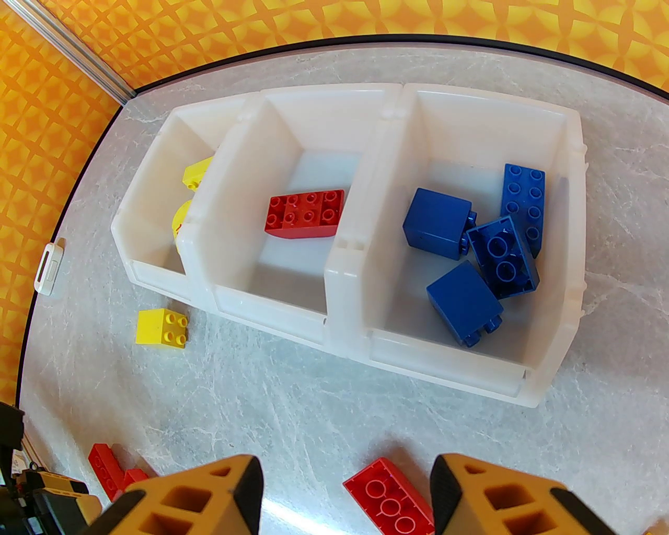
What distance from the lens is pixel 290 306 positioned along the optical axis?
8.72 inches

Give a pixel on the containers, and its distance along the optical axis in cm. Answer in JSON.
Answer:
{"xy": [345, 251], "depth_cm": 18.1}

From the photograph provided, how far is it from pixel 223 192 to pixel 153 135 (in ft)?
1.087

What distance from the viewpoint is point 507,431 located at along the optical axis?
19.4cm

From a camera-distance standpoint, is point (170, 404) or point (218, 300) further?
point (170, 404)

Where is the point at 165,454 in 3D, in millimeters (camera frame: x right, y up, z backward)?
(-164, -160, -274)

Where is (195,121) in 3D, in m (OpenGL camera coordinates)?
(-0.144, 0.166, -0.302)

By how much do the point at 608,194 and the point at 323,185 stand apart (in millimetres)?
246

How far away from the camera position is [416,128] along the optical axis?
0.209 metres

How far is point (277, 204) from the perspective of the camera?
0.273 metres

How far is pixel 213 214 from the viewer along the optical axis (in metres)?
0.232

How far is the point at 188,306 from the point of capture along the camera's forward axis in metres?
0.310

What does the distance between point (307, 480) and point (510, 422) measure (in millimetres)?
149

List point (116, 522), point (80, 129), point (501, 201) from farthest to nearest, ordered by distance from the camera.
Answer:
point (80, 129)
point (501, 201)
point (116, 522)

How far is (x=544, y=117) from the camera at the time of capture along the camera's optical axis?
17.0 cm

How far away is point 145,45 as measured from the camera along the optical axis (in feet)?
1.415

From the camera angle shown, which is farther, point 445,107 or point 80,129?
point 80,129

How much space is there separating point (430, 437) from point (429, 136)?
0.689 ft
